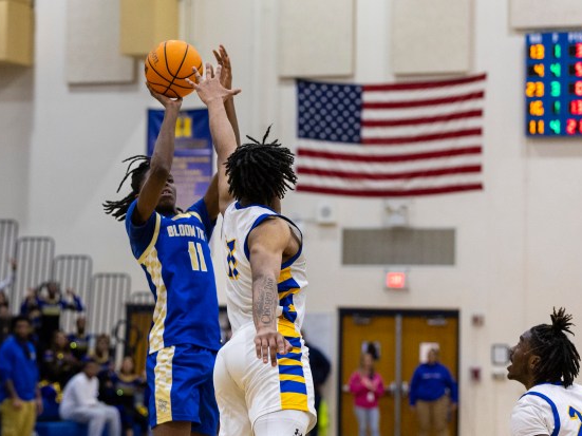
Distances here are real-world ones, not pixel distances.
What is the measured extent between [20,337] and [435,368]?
21.8 ft

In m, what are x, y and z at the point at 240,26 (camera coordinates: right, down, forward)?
(-0.83, -3.15, 17.41)

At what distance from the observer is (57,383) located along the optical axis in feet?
47.7

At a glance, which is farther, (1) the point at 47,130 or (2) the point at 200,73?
(1) the point at 47,130

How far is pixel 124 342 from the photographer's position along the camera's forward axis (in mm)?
16676

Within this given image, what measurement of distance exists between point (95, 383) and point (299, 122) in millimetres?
5695

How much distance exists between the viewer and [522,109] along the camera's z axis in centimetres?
1635

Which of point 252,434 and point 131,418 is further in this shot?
point 131,418

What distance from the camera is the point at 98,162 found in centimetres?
1818

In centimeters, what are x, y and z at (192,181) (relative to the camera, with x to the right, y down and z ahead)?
(-153, -57, 1643)

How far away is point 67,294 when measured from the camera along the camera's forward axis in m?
16.9

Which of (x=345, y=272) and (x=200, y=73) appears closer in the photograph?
(x=200, y=73)

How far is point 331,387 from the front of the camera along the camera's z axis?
676 inches

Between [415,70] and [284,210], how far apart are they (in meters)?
3.10

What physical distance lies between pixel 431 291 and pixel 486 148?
2424 millimetres

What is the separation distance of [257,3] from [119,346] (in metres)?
6.18

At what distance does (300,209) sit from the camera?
1728 cm

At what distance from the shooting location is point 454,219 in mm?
16731

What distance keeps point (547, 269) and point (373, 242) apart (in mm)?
2771

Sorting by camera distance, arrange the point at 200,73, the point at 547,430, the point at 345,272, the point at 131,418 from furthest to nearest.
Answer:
the point at 345,272 → the point at 131,418 → the point at 200,73 → the point at 547,430

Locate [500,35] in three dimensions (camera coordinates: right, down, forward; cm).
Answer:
(328, -287, 1655)

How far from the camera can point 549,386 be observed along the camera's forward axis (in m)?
4.64

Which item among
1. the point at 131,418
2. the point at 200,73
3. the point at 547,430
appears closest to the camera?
the point at 547,430
